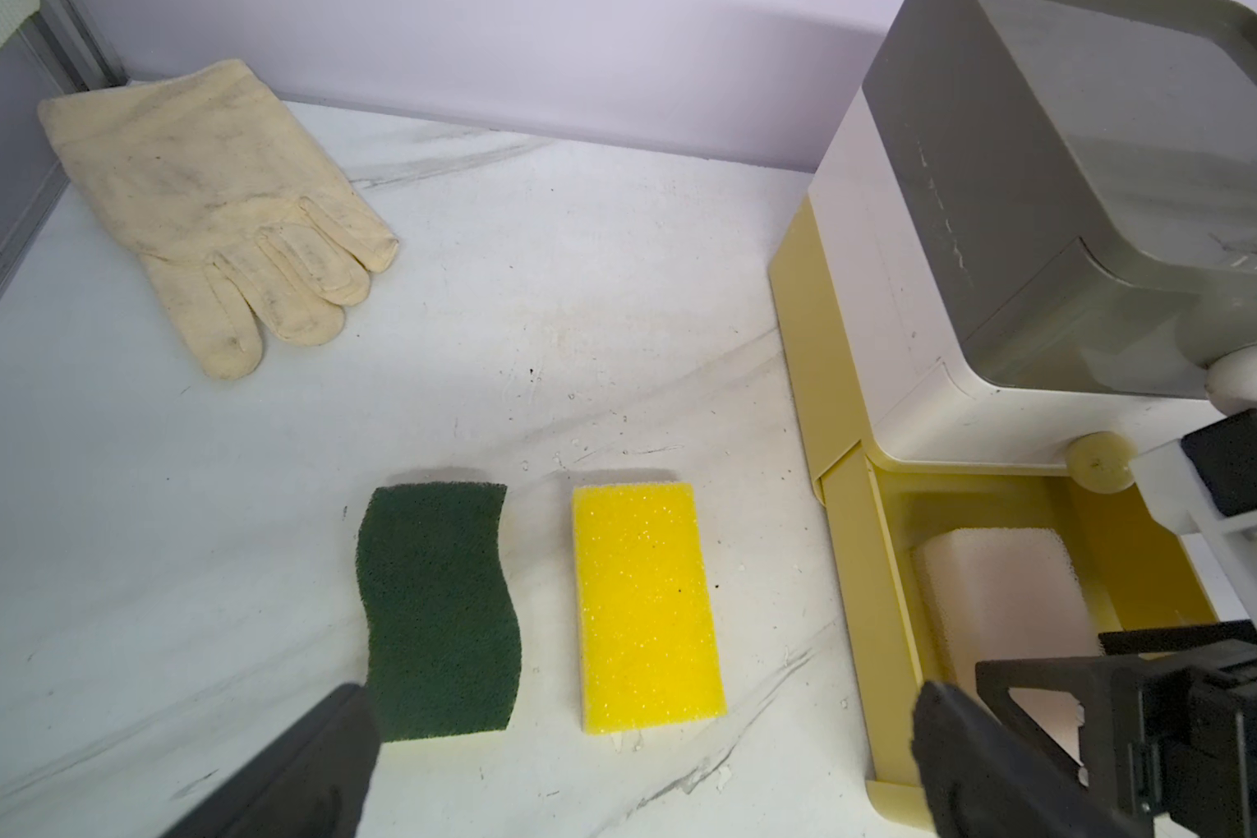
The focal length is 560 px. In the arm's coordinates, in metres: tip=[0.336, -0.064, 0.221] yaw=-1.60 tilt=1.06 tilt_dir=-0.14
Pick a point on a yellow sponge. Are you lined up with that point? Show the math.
Yellow sponge: pixel (651, 653)
Spot straight below the gripper: (569, 760)
Error right in the image ≈ 0.036 m
Error up in the image ≈ 0.042 m
Image right, in the arm's axes = (cos(yaw), sin(yaw)) = (cos(-1.60), sin(-1.60)) = (-0.029, -1.000)
Image up, in the arm's axes = (-sin(yaw), cos(yaw)) = (1.000, -0.029)
Move = error right × image right + error up × image up = 0.036 × (-0.029, -1.000) + 0.042 × (1.000, -0.029) = (0.041, -0.037) m
Goal = tip + move = (0.336, -0.064) + (0.041, -0.037) = (0.377, -0.101) m
Length of the move = √(0.041² + (-0.037)²) = 0.055 m
Lined up (within 0.02 m)? 0.055 ≥ 0.02, so no
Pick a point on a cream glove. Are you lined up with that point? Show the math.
Cream glove: pixel (213, 188)
Spot straight below the gripper: (569, 760)
Error right in the image ≈ -0.258 m
Error up in the image ≈ 0.300 m
Image right, in the arm's axes = (cos(yaw), sin(yaw)) = (cos(-1.60), sin(-1.60)) = (-0.029, -1.000)
Image up, in the arm's axes = (-sin(yaw), cos(yaw)) = (1.000, -0.029)
Move = error right × image right + error up × image up = -0.258 × (-0.029, -1.000) + 0.300 × (1.000, -0.029) = (0.307, 0.249) m
Goal = tip + move = (0.336, -0.064) + (0.307, 0.249) = (0.643, 0.185) m
Length of the move = √(0.307² + 0.249²) = 0.395 m
Lined up (within 0.02 m)? 0.395 ≥ 0.02, so no
